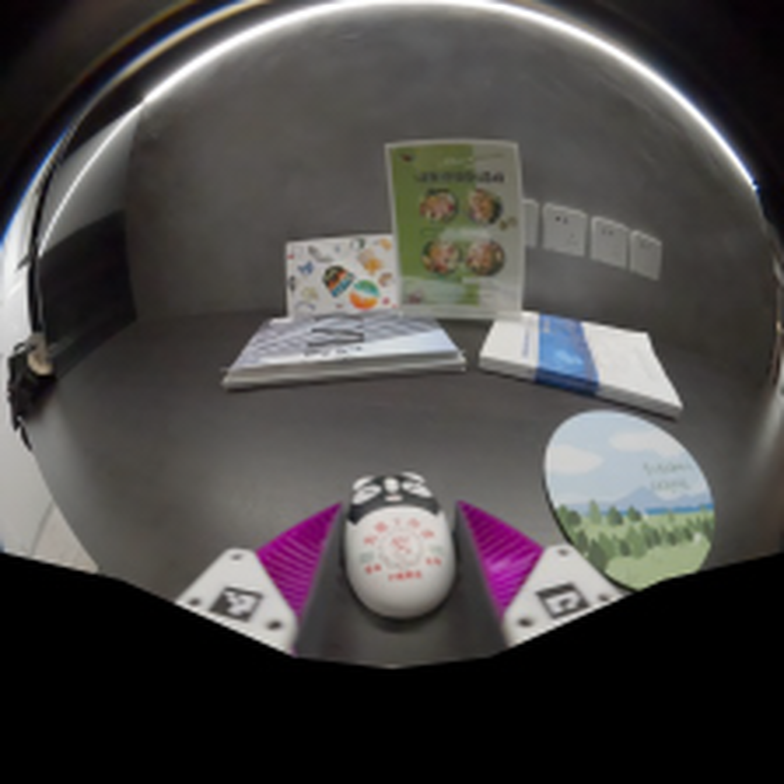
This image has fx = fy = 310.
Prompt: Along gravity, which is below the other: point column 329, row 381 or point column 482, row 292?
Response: point column 329, row 381

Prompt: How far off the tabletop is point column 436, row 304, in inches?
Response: 1.5

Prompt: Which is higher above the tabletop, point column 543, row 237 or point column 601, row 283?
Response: point column 543, row 237

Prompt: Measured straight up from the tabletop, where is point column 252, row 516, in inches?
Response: 0.0

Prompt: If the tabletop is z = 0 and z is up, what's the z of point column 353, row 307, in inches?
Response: 0.8

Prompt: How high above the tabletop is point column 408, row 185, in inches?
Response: 9.6

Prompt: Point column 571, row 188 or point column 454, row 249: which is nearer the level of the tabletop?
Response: point column 454, row 249

